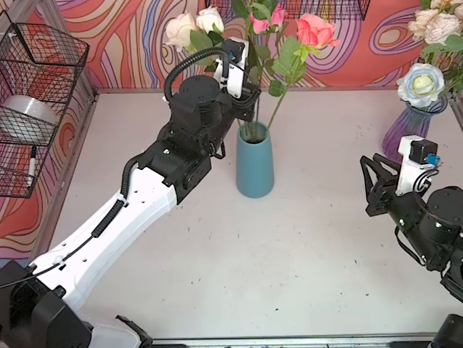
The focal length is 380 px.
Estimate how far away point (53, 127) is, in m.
0.731
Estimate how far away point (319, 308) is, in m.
0.824
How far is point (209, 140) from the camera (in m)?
0.571
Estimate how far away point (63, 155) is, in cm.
111.1
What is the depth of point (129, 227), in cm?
47.3
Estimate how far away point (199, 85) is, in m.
0.536
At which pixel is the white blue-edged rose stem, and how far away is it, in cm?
(422, 83), 72.0 cm
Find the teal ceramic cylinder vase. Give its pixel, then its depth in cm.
(255, 178), 99.1 cm
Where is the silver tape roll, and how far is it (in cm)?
(37, 120), 71.6 cm
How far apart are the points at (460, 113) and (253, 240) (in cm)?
81.3
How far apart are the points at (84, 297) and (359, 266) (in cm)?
63.1
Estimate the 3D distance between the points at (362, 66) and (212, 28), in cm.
64.5
